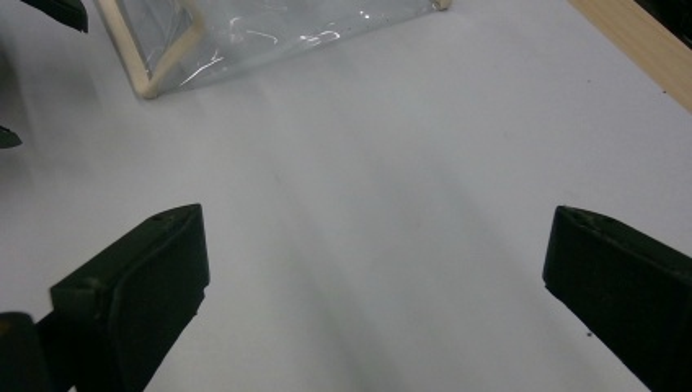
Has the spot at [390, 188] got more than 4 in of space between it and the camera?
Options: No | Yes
Yes
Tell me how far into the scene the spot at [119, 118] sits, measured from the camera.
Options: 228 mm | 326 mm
228 mm
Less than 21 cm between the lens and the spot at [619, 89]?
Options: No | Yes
No
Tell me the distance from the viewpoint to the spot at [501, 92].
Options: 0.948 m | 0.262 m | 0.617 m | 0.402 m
0.262 m
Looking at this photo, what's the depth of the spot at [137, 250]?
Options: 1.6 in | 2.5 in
2.5 in
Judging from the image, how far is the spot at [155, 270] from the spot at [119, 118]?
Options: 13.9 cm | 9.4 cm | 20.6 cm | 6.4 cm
20.6 cm
